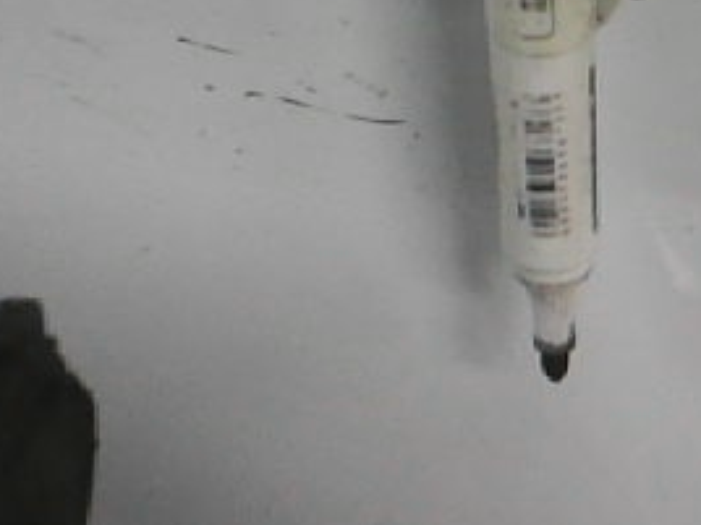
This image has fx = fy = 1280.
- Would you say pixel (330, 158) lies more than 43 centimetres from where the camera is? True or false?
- False.
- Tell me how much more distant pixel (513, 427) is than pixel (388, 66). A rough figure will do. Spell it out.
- Four centimetres.
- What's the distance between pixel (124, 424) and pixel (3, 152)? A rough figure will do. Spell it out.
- Six centimetres.
